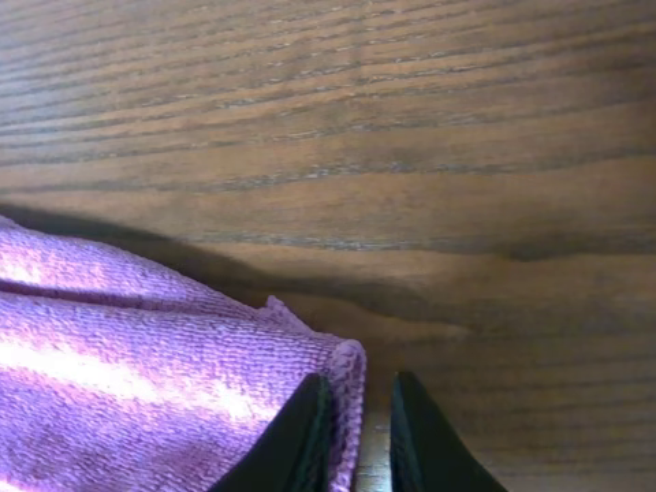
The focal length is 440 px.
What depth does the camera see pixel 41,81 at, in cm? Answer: About 19.5 centimetres from the camera.
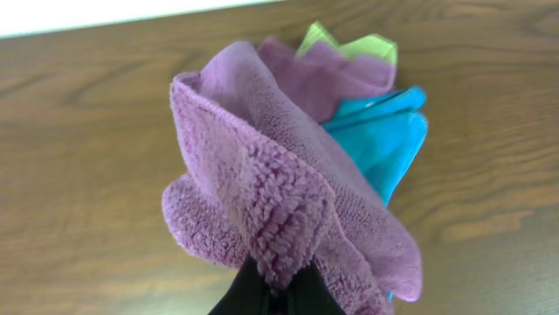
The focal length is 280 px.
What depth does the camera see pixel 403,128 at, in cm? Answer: About 31.5 centimetres from the camera.
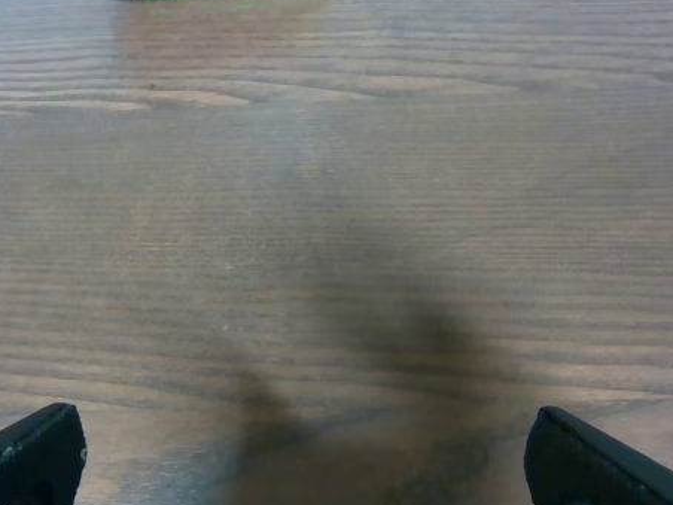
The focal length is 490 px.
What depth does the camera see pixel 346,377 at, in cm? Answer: About 19.5 centimetres from the camera.
